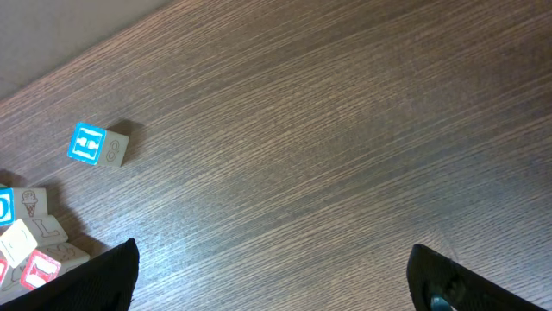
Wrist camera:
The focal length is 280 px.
Query: Which way is the animal cube at <98, 145>, left or right of the gripper jaws?
Result: left
Query: The animal cube at <98, 145> — how far ahead of the fingertips along the approach axis in m?
Result: 0.139 m
